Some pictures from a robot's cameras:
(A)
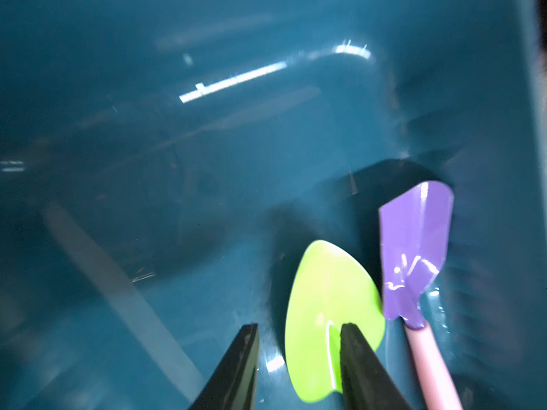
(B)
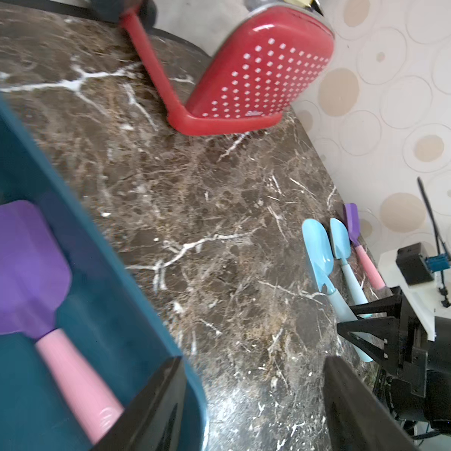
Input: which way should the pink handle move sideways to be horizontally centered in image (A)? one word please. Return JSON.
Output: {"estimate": "left"}
